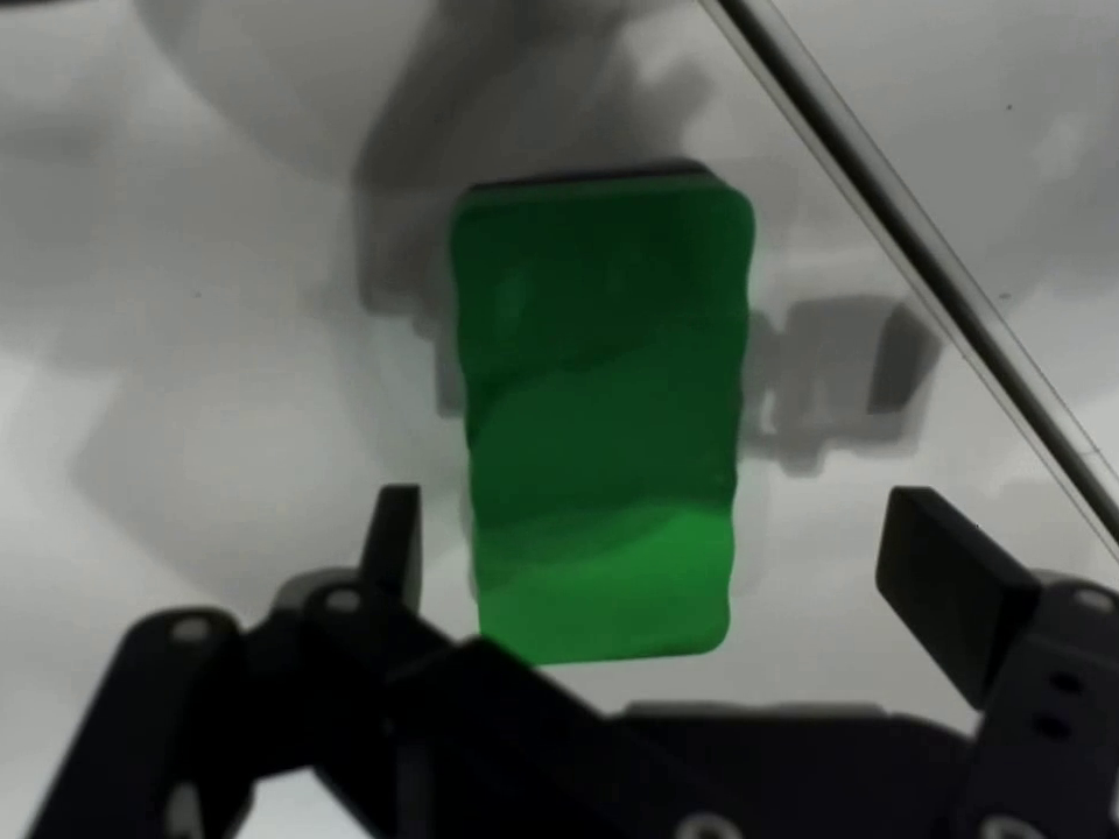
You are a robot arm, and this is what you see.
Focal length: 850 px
The green eraser measures 5.0 cm across.
Measured along its longest side, the green eraser is about 9.8 cm.
From where the picture was taken, the green eraser is about 14.7 cm away.
